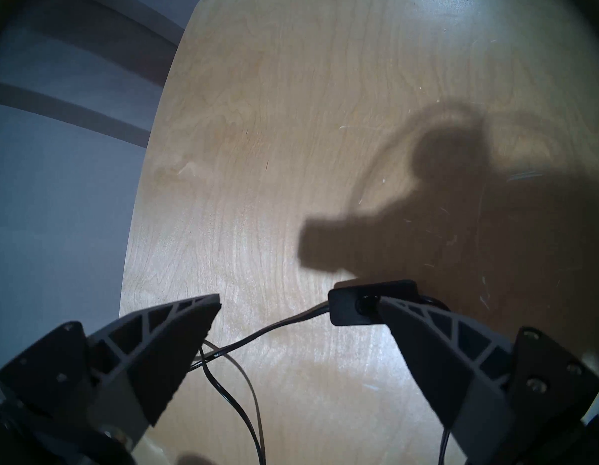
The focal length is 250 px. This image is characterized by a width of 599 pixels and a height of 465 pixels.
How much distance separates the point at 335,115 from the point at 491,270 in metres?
0.16

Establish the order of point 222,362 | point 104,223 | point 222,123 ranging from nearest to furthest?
point 222,362, point 222,123, point 104,223

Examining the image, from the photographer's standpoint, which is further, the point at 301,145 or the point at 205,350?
the point at 205,350

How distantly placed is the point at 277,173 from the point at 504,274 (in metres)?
0.19

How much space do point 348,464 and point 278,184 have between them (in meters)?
0.24

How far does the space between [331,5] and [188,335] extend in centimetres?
29.9

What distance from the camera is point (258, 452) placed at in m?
0.20

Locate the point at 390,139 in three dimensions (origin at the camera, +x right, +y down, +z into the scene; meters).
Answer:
(0.066, -0.067, 0.170)

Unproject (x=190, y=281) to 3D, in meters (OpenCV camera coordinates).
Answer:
(-0.127, 0.058, 0.275)

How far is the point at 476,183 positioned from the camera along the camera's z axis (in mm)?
140

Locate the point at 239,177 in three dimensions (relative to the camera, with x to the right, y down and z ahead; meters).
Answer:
(-0.062, -0.057, 0.248)

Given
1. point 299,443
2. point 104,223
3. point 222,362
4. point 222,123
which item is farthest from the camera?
point 104,223

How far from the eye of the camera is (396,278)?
0.16 metres

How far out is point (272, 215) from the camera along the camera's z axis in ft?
0.72

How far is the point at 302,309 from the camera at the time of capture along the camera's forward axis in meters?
0.20

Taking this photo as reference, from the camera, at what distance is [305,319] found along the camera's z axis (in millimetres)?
192

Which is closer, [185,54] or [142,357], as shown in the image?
[142,357]

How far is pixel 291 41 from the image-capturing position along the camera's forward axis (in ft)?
0.75

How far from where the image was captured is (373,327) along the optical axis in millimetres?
167

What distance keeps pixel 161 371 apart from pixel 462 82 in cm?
22.7

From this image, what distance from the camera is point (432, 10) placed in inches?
6.14

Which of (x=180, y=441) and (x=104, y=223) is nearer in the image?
(x=180, y=441)

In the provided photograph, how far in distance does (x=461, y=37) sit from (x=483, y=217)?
0.445 ft
